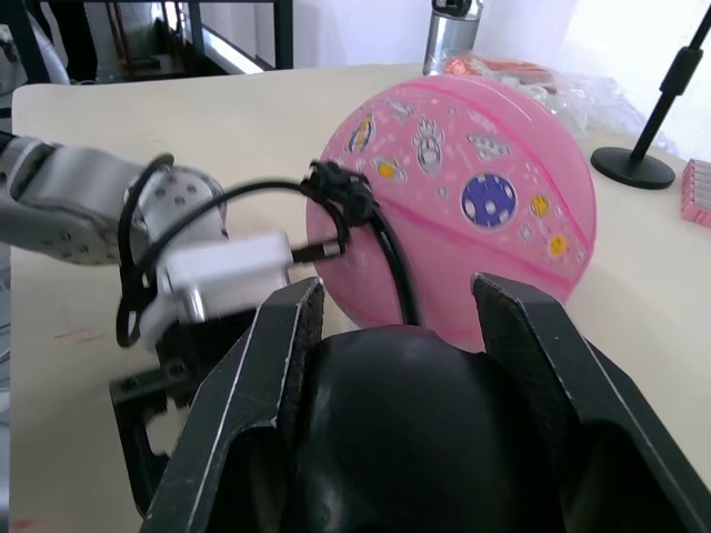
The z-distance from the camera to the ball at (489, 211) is 8.3 in.
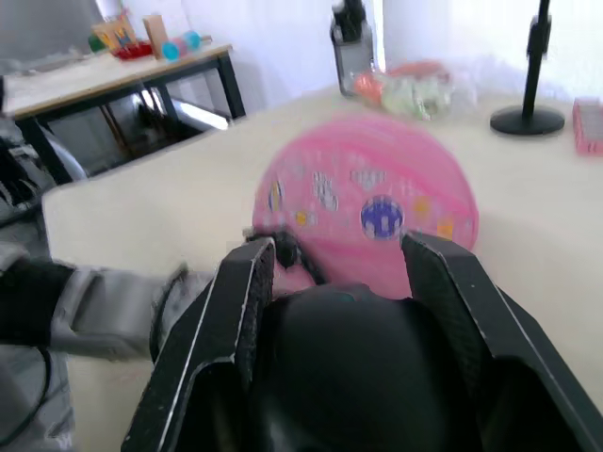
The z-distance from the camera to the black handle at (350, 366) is 2.5 in.
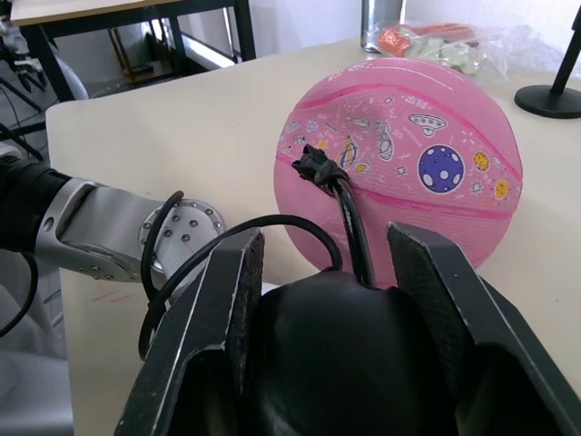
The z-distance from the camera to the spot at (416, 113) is 7.5 in.
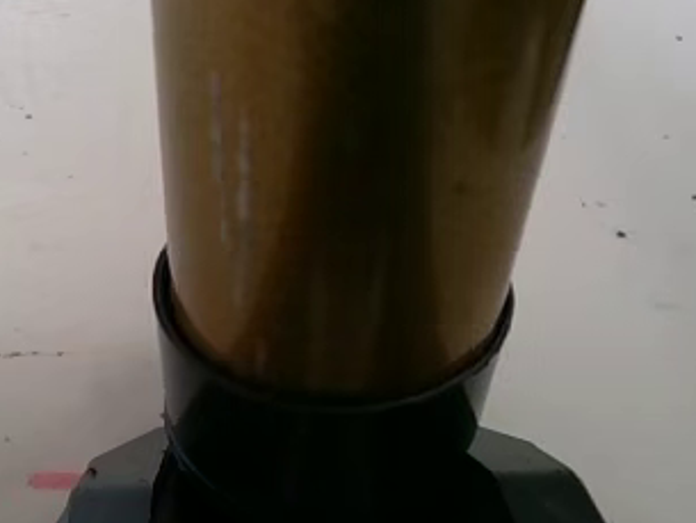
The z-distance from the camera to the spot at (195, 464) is 2.9 in.
